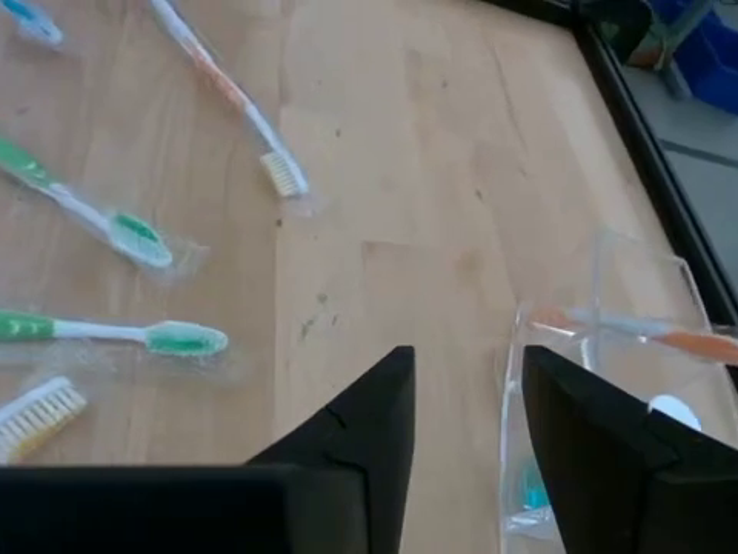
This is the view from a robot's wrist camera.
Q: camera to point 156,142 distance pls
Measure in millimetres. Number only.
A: 278
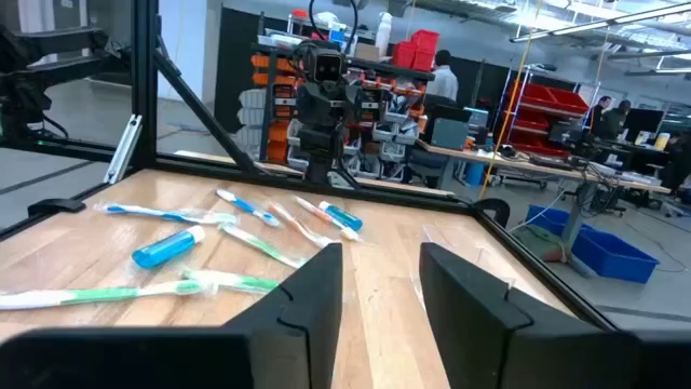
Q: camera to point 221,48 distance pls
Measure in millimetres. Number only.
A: 4223
